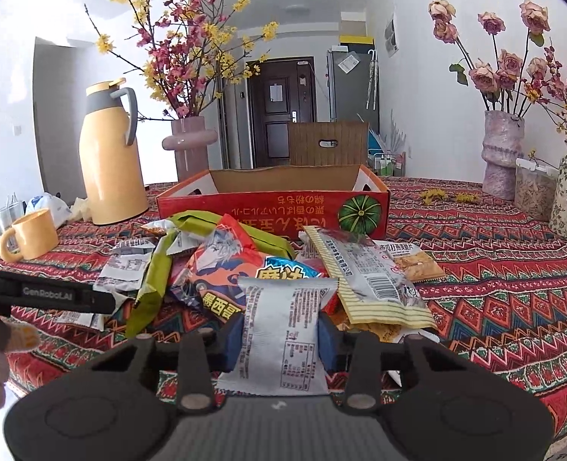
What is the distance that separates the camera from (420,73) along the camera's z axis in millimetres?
1468

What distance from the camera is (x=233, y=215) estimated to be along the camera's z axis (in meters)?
0.375

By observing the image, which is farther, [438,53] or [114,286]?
[438,53]

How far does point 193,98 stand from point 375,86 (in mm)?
2805

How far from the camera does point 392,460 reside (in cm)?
3.4

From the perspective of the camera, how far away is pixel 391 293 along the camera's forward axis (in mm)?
201

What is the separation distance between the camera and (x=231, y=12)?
3061 millimetres

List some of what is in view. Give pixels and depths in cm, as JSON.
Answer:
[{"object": "yellow-striped packet", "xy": [370, 281], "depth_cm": 21.3}, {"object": "green wrapper", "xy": [155, 278], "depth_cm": 22.9}, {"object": "table", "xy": [505, 293], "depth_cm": 22.5}, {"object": "open red cardboard box", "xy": [272, 209], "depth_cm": 36.7}, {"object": "white snack packet", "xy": [283, 334], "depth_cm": 12.2}]

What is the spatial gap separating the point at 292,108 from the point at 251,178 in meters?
4.546

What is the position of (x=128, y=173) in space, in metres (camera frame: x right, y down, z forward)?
(-0.323, -0.125, 0.520)

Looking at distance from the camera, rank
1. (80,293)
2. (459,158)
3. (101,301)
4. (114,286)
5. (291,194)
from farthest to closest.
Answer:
(459,158) > (291,194) > (114,286) > (101,301) > (80,293)

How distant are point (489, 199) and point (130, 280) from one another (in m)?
0.775

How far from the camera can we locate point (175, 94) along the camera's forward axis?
563mm

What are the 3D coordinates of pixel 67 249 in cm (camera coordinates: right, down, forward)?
(-39.3, 2.6, 40.1)

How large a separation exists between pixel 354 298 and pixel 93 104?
0.605 metres

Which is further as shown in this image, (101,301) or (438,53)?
(438,53)

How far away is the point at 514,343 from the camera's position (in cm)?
16.3

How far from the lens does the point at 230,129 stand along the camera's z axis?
12.786 feet
